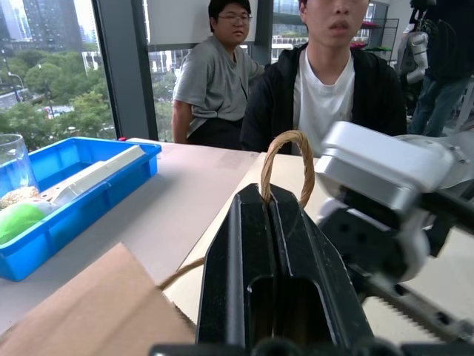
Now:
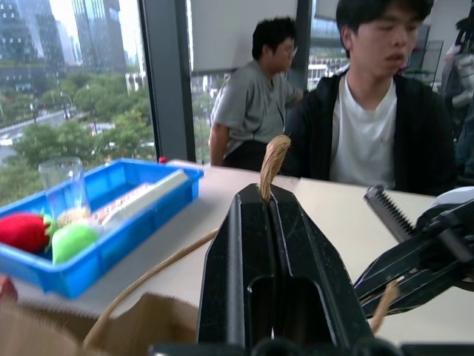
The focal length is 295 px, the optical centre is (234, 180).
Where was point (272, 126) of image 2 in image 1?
[236, 103]
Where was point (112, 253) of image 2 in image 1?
[62, 231]
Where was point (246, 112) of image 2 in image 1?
[208, 88]
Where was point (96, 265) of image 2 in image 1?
[45, 244]
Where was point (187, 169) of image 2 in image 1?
[144, 145]
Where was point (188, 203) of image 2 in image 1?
[147, 179]
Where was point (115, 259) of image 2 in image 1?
[66, 237]
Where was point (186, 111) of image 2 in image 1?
[145, 89]
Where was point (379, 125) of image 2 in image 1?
[338, 99]
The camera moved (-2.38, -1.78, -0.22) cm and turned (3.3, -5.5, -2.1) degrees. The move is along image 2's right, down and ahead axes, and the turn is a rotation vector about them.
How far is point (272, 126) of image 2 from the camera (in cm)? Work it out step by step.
In image 1: (236, 103)
Lens distortion: small
Corrected for the turn = (236, 103) rotated by (-3.3, 5.5, 2.1) degrees = (267, 121)
Parallax in x = 267 - 272 = -5 px, too small to triangulate
Depth ≈ 144.1 cm
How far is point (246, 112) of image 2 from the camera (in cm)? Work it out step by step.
In image 1: (208, 88)
Lens distortion: small
Corrected for the turn = (208, 88) rotated by (-3.3, 5.5, 2.1) degrees = (240, 106)
Parallax in x = 240 - 246 = -6 px, too small to triangulate
Depth ≈ 136.0 cm
